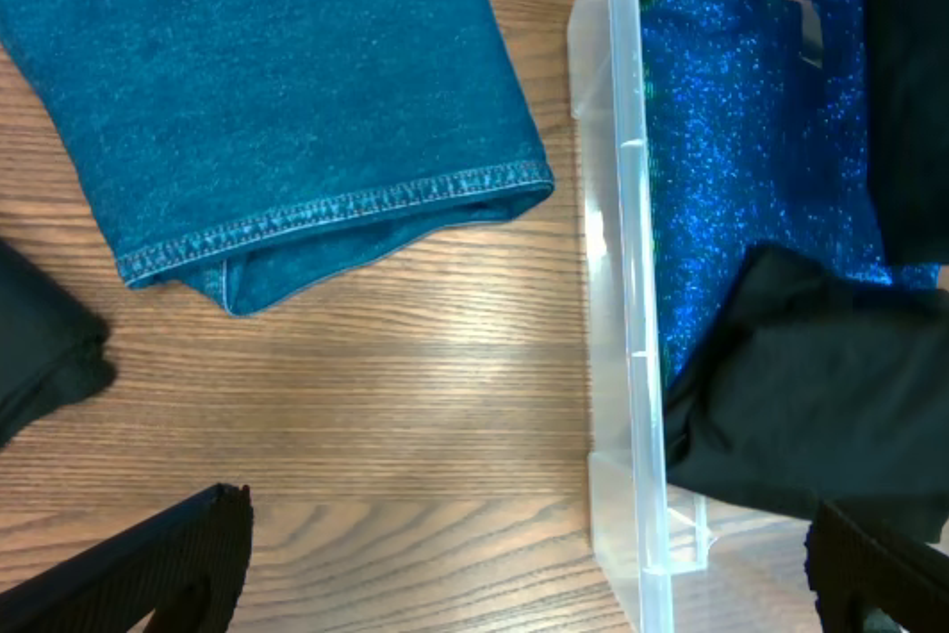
Taken left-right from the claw, the small folded black cloth at (8,375) is located 9.5 inches left.
Ignoring sideways offset, the small folded black cloth at (8,375) is ahead of the fingertips along the tool axis by 6.1 inches.
